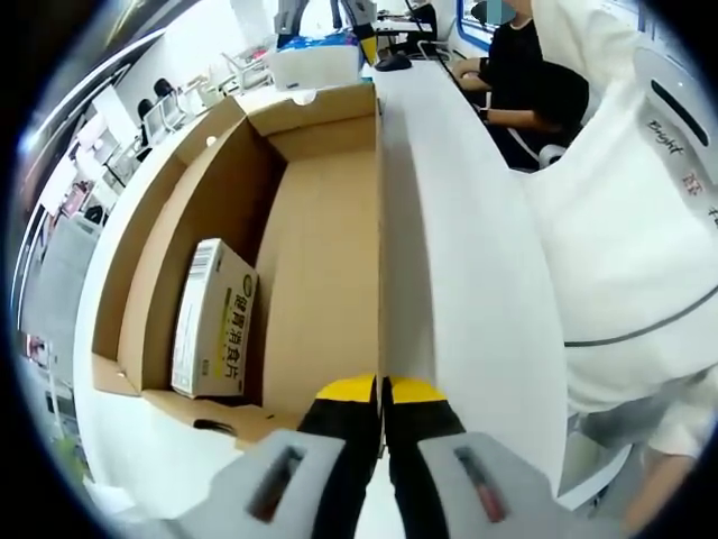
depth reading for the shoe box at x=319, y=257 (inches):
8.2
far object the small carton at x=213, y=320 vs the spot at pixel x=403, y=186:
spot at pixel x=403, y=186
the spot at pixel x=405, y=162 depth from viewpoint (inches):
10.1
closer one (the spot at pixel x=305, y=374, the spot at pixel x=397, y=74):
spot at pixel x=305, y=374
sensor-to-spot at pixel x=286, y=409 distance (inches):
6.2
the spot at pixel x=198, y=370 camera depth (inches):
4.7
